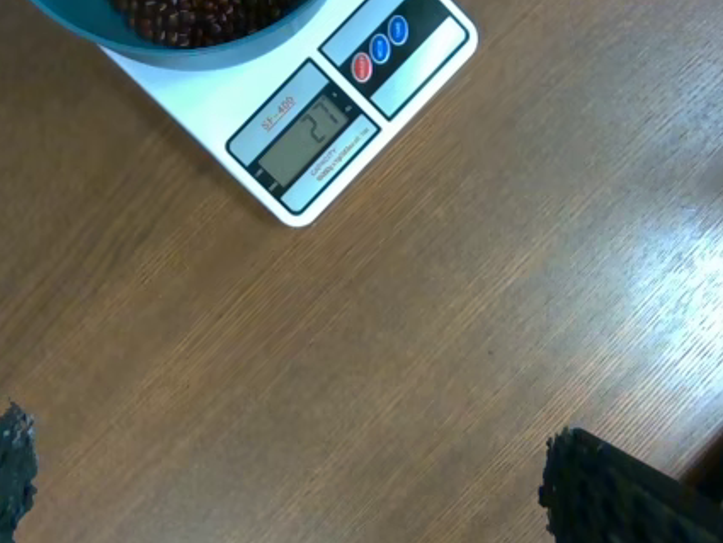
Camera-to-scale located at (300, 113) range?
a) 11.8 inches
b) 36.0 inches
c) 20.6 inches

a

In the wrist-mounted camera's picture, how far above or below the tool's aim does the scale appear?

0.4 inches up

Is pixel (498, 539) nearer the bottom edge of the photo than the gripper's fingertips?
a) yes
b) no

a

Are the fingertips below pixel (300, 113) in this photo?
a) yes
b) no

a

